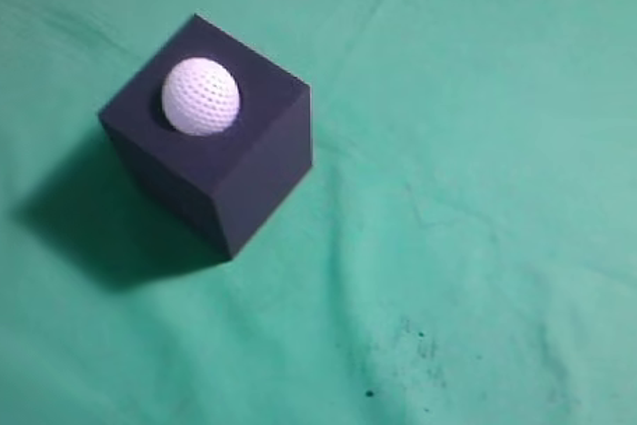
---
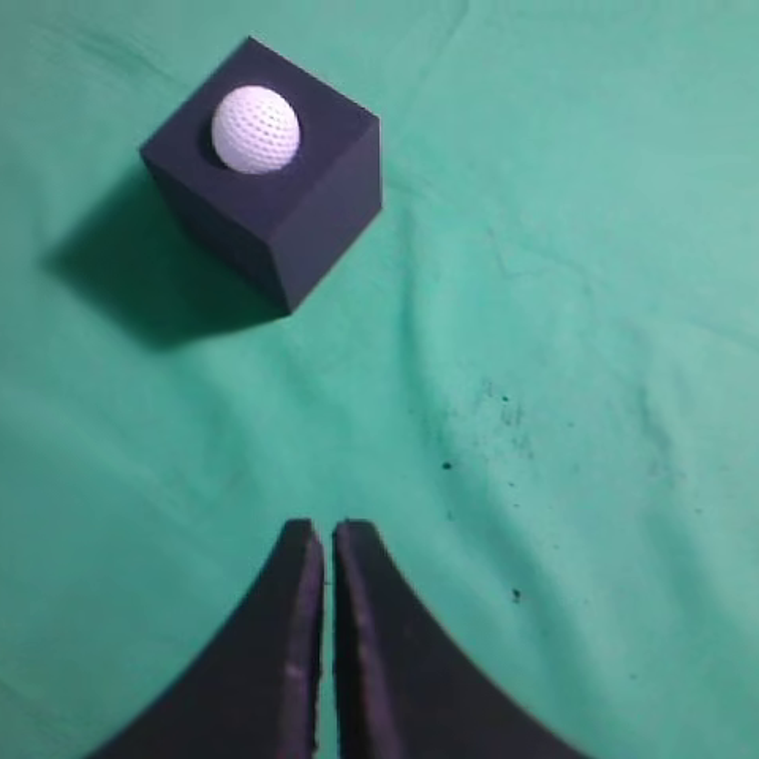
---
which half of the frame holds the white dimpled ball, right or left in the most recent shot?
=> left
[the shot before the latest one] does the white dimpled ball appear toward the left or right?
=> left
